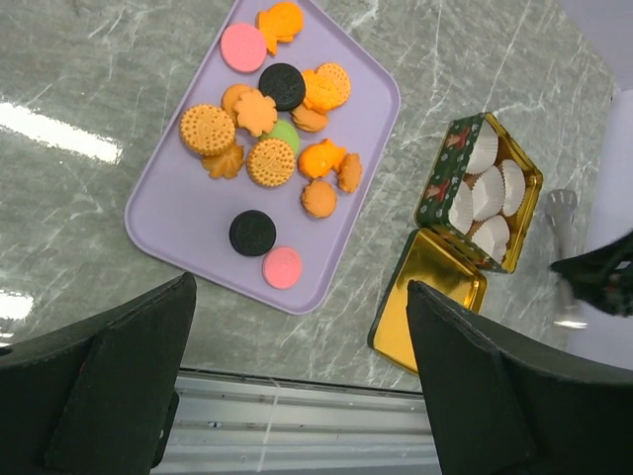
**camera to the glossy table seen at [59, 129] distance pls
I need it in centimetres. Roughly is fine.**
30cm

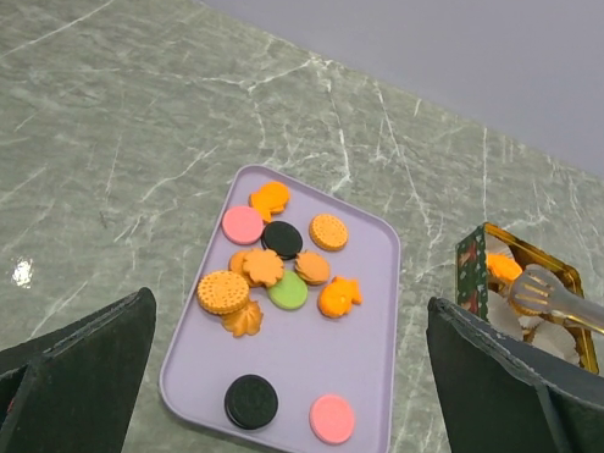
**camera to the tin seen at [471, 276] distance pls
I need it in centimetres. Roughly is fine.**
59cm

